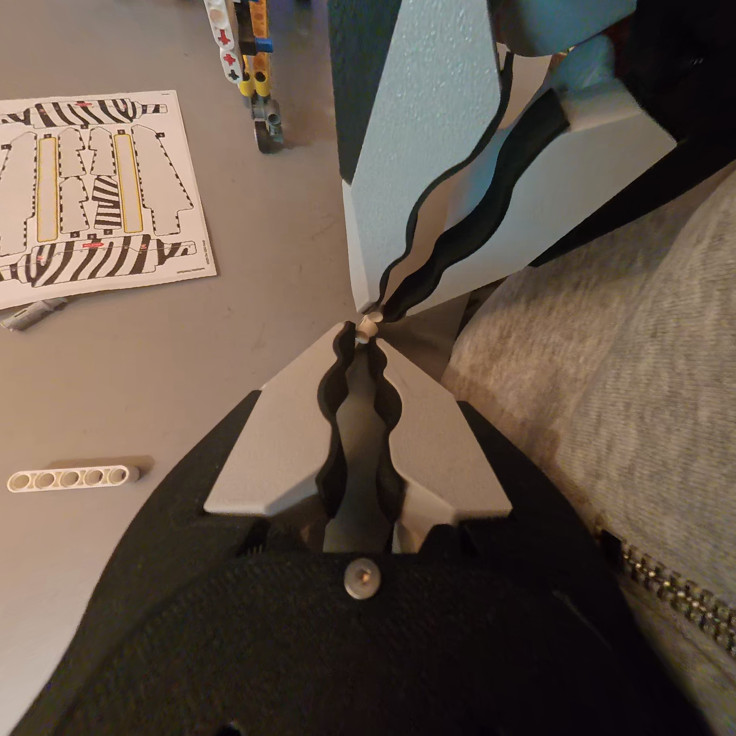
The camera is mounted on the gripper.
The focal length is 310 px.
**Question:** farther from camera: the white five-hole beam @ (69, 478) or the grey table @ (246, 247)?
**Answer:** grey table

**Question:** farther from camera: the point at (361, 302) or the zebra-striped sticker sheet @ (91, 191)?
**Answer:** zebra-striped sticker sheet @ (91, 191)

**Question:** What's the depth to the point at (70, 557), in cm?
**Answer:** 11.3

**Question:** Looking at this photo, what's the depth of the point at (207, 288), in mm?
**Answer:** 156

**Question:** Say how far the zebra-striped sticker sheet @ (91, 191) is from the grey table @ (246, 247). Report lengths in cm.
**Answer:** 8.5

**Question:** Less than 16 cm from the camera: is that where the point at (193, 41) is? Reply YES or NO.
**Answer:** NO

